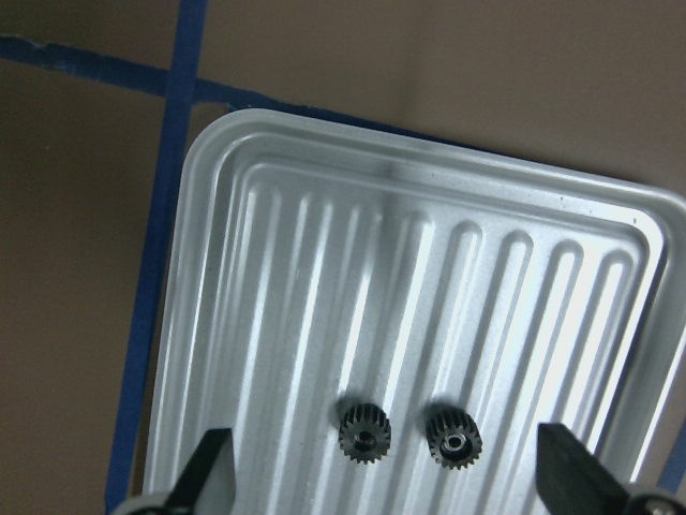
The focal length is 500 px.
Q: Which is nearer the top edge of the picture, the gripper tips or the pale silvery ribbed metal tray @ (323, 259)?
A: The pale silvery ribbed metal tray @ (323, 259).
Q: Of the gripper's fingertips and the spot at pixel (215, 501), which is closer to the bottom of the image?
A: The spot at pixel (215, 501).
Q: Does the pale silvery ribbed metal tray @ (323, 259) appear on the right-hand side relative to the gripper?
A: No.
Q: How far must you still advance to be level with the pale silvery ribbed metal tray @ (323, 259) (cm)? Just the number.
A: 4.5
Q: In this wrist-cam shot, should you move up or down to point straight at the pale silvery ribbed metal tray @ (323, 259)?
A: up
